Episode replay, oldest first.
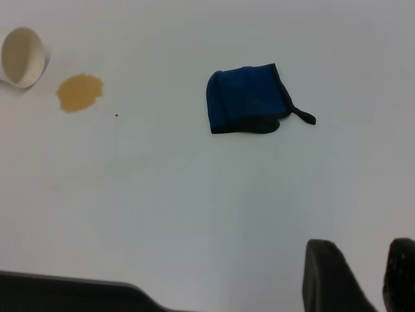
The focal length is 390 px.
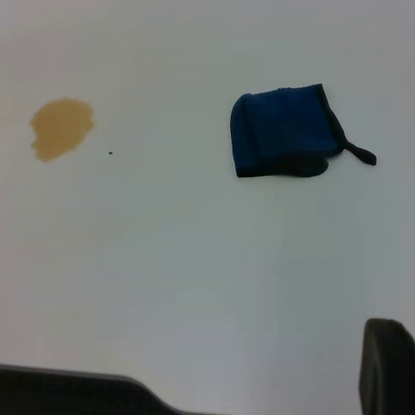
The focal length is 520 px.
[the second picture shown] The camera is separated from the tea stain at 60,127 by 24.3 in.
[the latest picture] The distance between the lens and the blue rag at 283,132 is 23.5 in.
